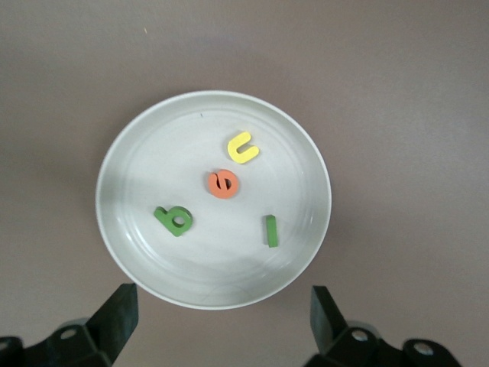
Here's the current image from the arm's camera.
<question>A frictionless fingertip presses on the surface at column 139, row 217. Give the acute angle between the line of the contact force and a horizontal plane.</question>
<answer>75°</answer>
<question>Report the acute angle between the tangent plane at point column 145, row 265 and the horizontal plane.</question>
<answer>38°</answer>
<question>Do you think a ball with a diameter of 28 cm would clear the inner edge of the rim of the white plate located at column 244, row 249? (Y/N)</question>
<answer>N</answer>
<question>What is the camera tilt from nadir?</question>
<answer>17°</answer>
